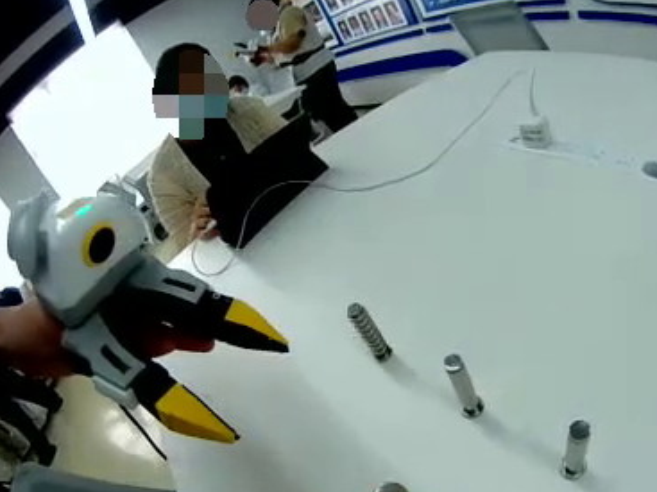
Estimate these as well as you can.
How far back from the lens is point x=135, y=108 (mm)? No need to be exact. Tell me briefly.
The z-distance from the camera to point x=135, y=108 is 3747 mm.

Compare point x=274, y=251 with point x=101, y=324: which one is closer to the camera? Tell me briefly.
Of point x=274, y=251 and point x=101, y=324, the camera is closer to point x=101, y=324.

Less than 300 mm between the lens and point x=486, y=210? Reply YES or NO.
NO

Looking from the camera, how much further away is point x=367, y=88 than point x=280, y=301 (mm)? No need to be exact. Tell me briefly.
The distance from the camera to point x=367, y=88 exceeds that to point x=280, y=301 by 3182 mm.

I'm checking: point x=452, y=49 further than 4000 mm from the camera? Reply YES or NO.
NO

